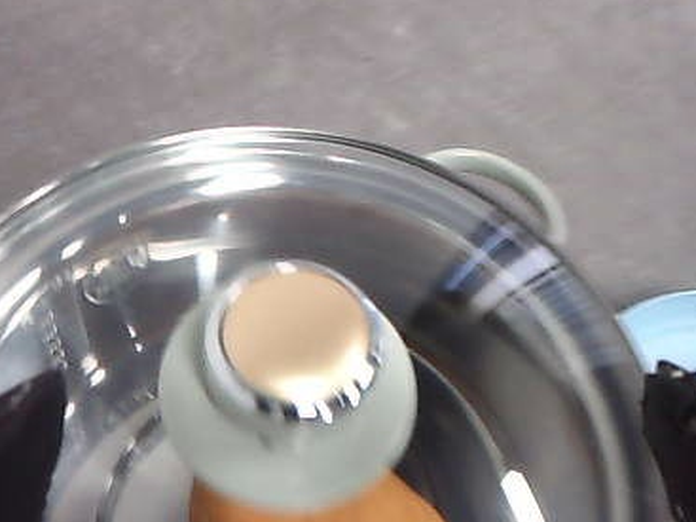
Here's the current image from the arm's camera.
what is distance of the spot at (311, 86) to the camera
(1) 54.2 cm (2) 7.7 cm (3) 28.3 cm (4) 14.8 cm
(1)

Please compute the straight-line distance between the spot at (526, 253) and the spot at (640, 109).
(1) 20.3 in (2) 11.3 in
(2)

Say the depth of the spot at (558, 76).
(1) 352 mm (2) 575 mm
(2)

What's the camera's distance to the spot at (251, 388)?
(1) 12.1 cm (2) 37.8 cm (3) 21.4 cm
(3)

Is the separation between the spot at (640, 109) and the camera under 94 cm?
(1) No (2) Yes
(2)

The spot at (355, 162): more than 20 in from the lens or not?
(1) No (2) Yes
(1)

